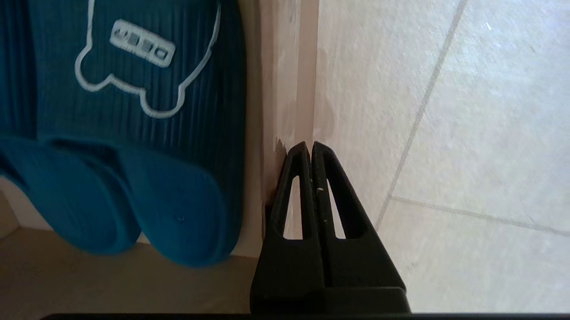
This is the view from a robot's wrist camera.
the white sticker at 133,39, width
(in millimeters) Just the number.
15
How far is the white sticker at 133,39 from where the picture was taken? (in millimeters) Just the number.
154
real length of the white sticker at 133,39? (in millimeters) Just the number.
34
